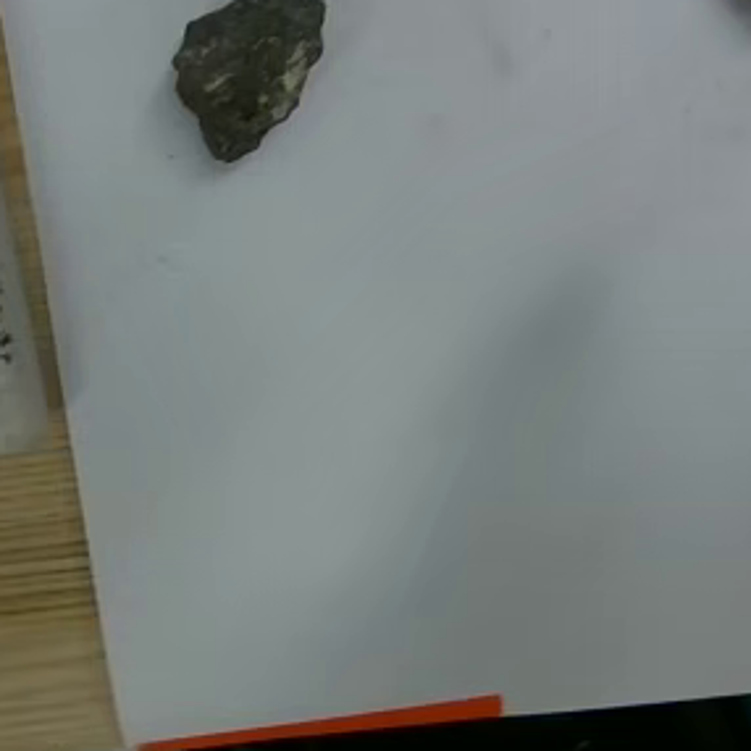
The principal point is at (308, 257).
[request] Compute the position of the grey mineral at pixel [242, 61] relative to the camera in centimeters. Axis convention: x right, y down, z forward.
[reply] (-0.9, -2.8, 14.7)
